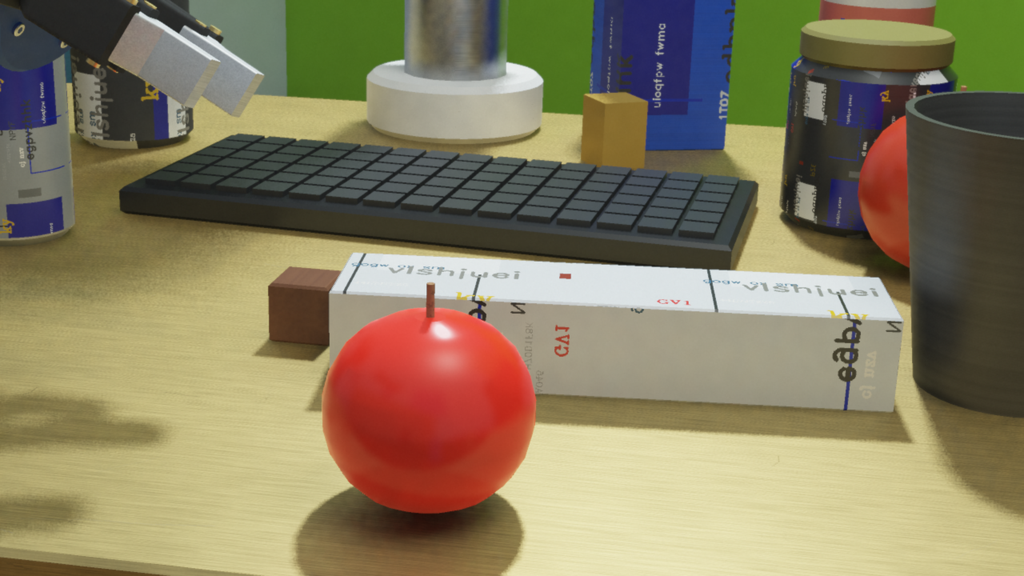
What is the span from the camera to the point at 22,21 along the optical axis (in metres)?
0.500

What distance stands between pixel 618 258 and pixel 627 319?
0.535ft

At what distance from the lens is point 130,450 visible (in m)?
0.476

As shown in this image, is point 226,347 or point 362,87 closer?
point 226,347

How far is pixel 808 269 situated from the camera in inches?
26.97

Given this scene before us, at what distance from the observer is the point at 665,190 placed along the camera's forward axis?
748 mm

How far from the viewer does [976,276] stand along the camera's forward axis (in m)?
0.509

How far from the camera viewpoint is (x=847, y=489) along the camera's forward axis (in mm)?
465

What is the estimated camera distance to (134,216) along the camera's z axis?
73.5 centimetres

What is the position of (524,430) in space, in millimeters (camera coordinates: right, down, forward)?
(4, 41, 427)

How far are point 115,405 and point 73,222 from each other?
0.215 meters

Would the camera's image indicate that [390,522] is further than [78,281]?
No

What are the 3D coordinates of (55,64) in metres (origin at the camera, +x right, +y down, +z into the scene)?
(-0.205, -0.100, 0.670)

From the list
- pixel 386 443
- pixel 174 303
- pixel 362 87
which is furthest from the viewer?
pixel 362 87

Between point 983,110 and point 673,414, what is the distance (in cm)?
17.2

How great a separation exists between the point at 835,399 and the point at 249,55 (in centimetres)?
442.7

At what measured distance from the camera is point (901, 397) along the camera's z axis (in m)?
0.539

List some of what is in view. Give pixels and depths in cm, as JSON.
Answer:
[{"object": "block", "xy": [301, 306], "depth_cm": 56.6}, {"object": "box", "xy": [654, 327], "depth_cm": 52.0}]
